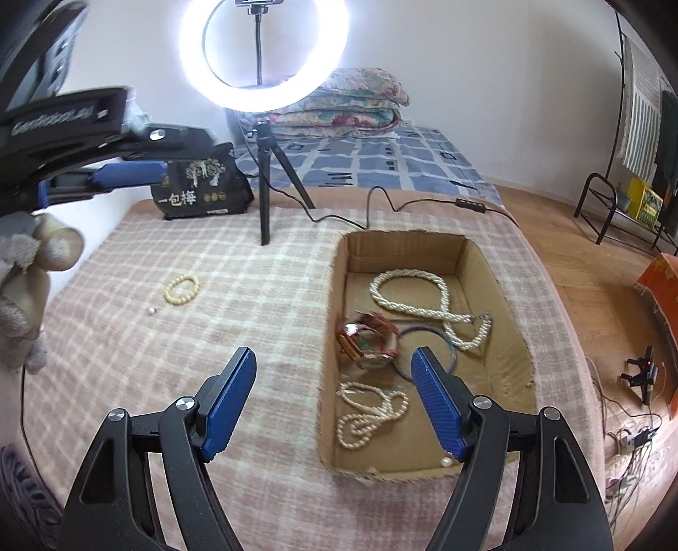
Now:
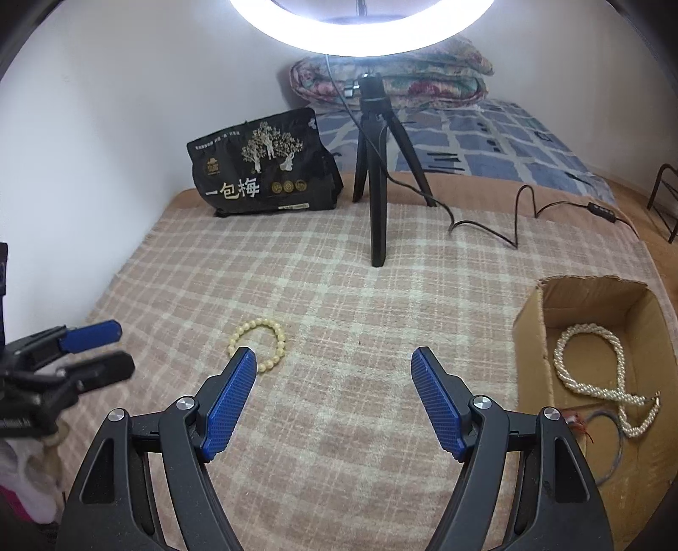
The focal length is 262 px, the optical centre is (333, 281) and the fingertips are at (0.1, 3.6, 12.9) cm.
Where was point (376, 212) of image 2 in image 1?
[262, 211]
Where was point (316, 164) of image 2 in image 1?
[233, 182]
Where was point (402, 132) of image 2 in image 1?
[284, 158]
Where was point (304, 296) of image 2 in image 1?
[214, 262]
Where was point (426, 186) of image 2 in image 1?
[306, 194]
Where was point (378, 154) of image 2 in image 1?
[263, 174]
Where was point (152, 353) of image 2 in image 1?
[113, 303]
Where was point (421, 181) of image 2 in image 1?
[301, 191]
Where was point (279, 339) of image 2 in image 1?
[195, 284]
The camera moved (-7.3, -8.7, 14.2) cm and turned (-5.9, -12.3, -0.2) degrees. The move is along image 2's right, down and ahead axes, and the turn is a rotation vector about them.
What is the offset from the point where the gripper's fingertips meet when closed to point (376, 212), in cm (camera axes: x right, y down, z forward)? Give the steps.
Same point in image 1: (262, 211)
Lens distortion: too large to triangulate
Depth by eye ≈ 26.3 cm
Right of the camera ≈ 4.4 cm
Down from the camera ≈ -7.2 cm
Offset = (right, down, depth) - fingertips = (4.4, -7.2, 26.3) - (0.1, 3.6, 12.9) = (4.3, -10.8, 13.4) cm
Between the fingers? no
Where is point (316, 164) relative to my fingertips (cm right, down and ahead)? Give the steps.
Same point in image 1: (233, 182)
Lens distortion: too large to triangulate
Depth by eye ≈ 31.6 cm
Right of the camera ≈ -2.2 cm
Down from the camera ≈ -15.2 cm
Offset = (right, down, depth) - fingertips = (-2.2, -15.2, 31.6) - (0.1, 3.6, 12.9) = (-2.3, -18.8, 18.7) cm
Between the fingers? no
